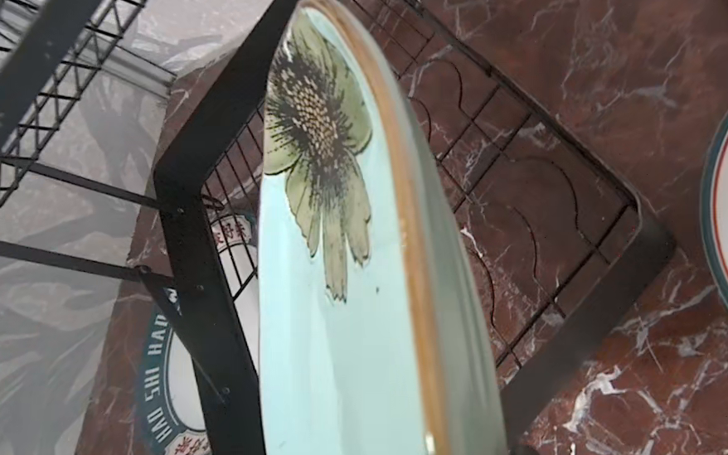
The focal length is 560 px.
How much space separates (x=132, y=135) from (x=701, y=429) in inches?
31.55

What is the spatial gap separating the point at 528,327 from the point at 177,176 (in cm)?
40.0

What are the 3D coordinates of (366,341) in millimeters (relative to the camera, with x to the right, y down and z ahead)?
(3, 30, 174)

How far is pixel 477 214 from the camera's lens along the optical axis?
0.385 m

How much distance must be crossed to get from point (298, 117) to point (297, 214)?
0.140ft

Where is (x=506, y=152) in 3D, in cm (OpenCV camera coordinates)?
(10.0, -4.9, 37.8)

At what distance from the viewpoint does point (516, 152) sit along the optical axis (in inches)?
14.65

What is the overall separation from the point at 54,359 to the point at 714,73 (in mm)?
776

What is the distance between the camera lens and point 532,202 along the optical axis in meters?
0.352

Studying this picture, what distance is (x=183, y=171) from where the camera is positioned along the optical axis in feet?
1.971

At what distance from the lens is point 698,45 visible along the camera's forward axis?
0.961ft

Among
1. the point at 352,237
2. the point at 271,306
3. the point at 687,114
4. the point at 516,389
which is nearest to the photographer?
the point at 352,237

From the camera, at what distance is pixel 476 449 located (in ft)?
0.247

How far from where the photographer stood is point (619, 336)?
0.294 metres

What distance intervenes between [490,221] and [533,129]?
6.6cm

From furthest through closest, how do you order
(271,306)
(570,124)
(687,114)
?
(570,124) → (687,114) → (271,306)

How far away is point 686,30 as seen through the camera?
0.983ft

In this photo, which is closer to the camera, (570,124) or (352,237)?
(352,237)

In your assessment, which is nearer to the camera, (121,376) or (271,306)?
(271,306)

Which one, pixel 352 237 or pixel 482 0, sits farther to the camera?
pixel 482 0

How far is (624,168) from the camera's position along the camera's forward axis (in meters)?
0.312

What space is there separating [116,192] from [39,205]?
32.1 cm

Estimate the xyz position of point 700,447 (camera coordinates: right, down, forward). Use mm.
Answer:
(161, 99, 255)
